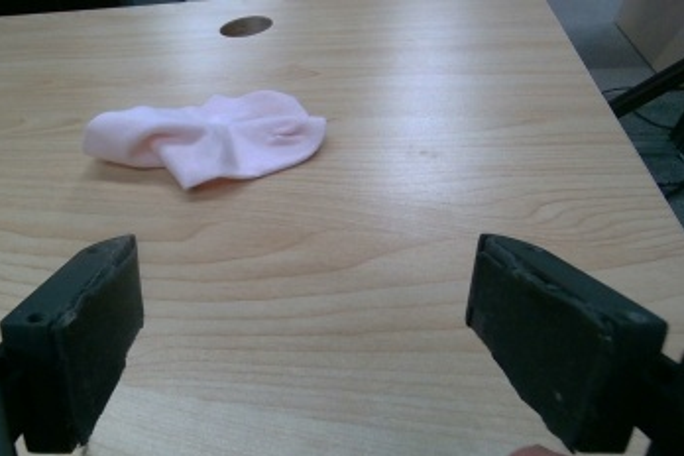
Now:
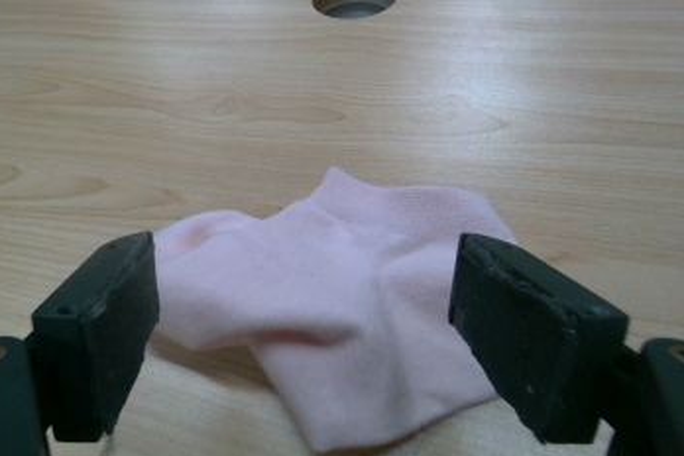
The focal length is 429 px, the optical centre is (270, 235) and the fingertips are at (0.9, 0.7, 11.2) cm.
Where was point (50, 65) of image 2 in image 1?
[45, 73]
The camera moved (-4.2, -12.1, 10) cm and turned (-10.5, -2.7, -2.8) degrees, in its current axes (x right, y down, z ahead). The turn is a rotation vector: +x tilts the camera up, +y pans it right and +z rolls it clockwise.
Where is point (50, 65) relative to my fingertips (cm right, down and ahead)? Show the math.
In image 1: (45, 73)
Lens distortion: small
Without the rotation = (45, 73) rotated by (10.5, 2.7, 2.8) degrees = (61, -31)
Disparity in y = -31 − 65 = -96 px
Pixels from centre = -31 − 235 = -266 px
Depth = (focal length × move down − pixels from centre × move ahead) / disparity = (429 × (-12.1) − (-266) × 10) / (-96) = (-5190.9 − (-2660)) / (-96) = -2530.9 / (-96) = 26.4 cm
Right of the camera ≈ -13.7 cm
Down from the camera ≈ -10.5 cm
Offset = (right, down, depth) − fingertips = (-13.7, -10.5, 26.4) − (0.9, 0.7, 11.2) = (-14.6, -11.2, 15.2) cm
Between the fingers? no
